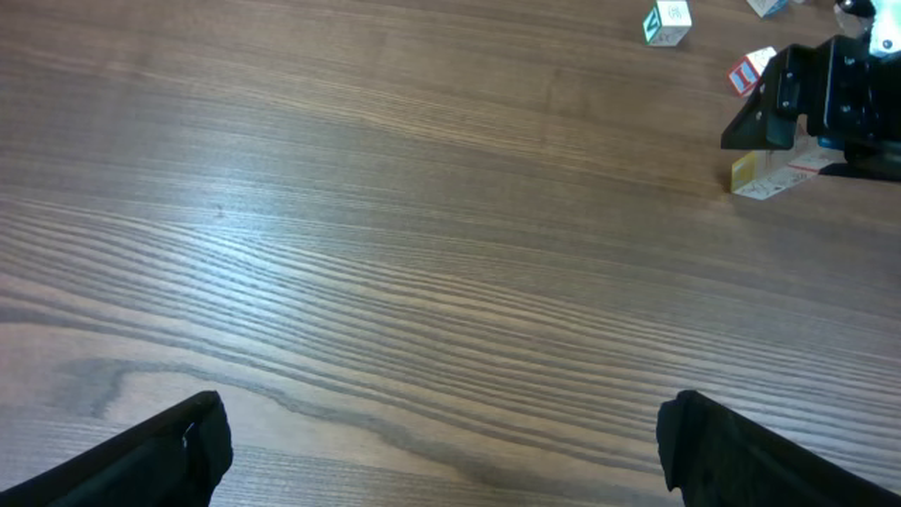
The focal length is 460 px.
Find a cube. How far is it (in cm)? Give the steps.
Pixel: (668, 21)
Edges: (644, 23), (690, 23)
Span in pixels = 690 − 644 = 46 px
Physical span ≈ 4.2 cm
Depth = focal length × physical span ÷ span in pixels = 460 × 4.2 ÷ 46 = 42.0 cm
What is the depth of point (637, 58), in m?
0.450
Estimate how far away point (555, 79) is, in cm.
43.5
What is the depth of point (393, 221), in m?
0.384
